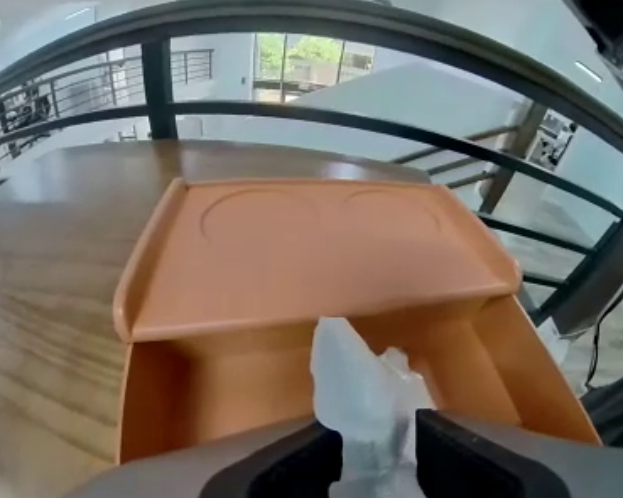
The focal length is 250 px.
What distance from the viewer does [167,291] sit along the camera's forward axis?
0.139 metres

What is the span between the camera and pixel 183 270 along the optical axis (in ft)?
0.494

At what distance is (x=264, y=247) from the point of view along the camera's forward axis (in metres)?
0.168

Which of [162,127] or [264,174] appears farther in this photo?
[162,127]

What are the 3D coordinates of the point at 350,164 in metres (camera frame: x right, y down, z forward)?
(0.071, -0.166, 0.491)

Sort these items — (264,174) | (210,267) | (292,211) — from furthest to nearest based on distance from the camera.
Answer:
(264,174) → (292,211) → (210,267)

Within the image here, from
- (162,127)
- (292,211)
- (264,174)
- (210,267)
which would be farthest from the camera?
(162,127)

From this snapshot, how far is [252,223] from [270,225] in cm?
1.3

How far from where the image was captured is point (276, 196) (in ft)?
0.689

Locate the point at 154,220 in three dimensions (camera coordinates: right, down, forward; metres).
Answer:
(-0.100, -0.020, 0.160)

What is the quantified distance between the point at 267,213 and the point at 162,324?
10.4 cm

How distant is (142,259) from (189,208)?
6.6cm

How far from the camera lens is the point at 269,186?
221 millimetres

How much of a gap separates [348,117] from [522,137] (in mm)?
1836

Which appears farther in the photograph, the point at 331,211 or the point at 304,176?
the point at 304,176

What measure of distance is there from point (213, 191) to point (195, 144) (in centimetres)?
40.2

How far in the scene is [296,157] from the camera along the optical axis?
50.2 cm

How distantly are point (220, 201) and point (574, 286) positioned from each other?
1.091 metres

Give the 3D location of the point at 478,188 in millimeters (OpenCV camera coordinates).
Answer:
(1322, -545, 1787)

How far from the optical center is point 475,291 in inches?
5.77

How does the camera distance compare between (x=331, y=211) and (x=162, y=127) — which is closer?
(x=331, y=211)

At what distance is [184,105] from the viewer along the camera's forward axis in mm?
599

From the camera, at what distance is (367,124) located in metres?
0.540
